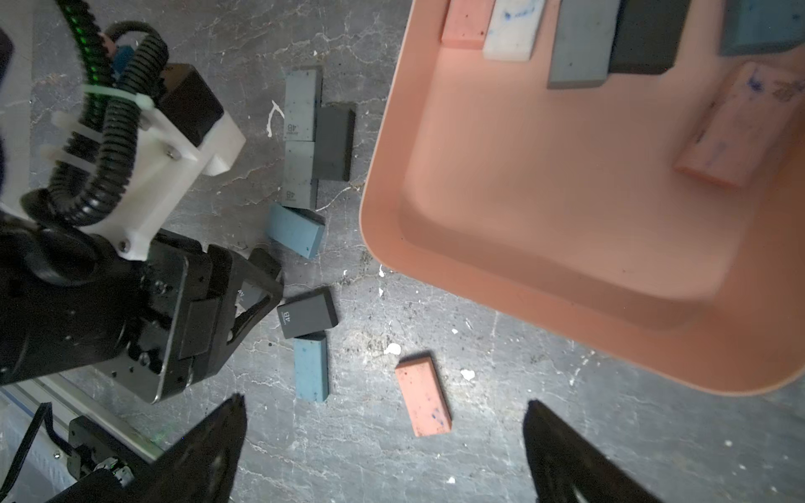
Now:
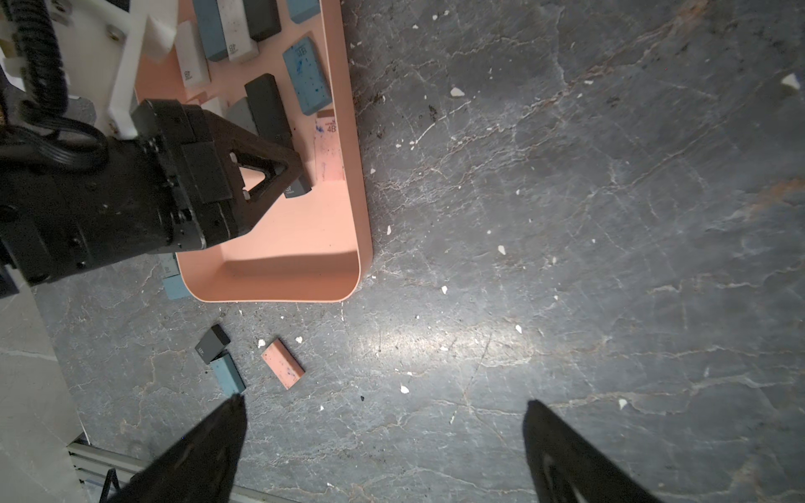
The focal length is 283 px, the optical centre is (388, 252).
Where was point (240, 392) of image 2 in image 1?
[321, 400]
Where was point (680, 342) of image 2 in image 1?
out of view
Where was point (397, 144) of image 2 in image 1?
out of view
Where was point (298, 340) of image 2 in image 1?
[466, 374]
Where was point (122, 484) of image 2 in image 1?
[56, 425]
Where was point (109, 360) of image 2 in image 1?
hidden
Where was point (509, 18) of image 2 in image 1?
out of view
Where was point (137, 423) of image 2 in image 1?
hidden
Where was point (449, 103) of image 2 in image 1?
out of view
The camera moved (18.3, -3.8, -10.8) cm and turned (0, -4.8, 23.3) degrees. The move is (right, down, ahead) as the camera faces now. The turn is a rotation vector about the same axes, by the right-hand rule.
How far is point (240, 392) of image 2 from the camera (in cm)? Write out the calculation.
Same point in image 1: (321, 400)
Lens distortion: small, but non-square pixels can throw off triangulation
Depth ≈ 32.5 cm
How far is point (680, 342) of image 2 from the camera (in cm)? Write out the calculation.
Same point in image 1: out of view, so can't triangulate
Depth ≈ 18.1 cm
